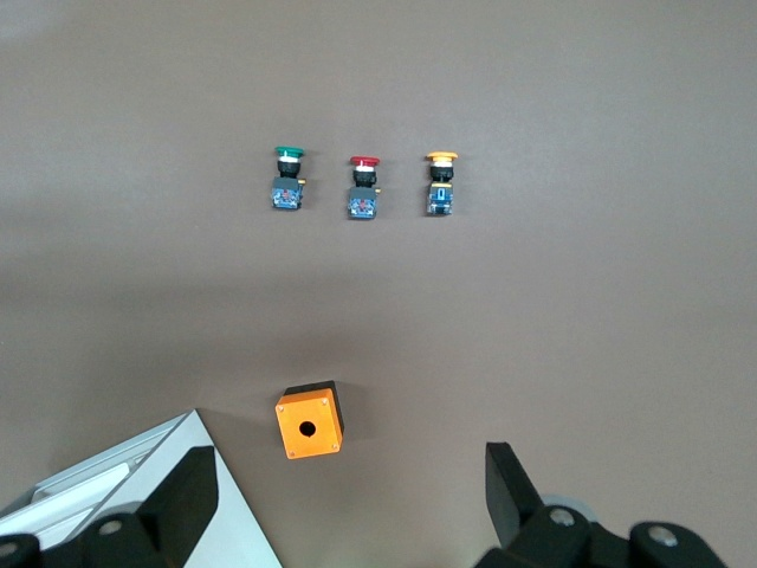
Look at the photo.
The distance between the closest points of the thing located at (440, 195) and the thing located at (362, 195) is 6.1cm.
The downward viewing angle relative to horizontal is 80 degrees.
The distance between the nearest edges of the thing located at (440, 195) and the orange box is 26.5cm.
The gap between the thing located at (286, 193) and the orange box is 24.3cm.
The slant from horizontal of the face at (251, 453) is 0 degrees.
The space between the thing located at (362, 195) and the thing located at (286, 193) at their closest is 5.7cm.
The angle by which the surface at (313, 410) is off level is 4 degrees.
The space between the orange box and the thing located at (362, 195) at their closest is 22.8cm.
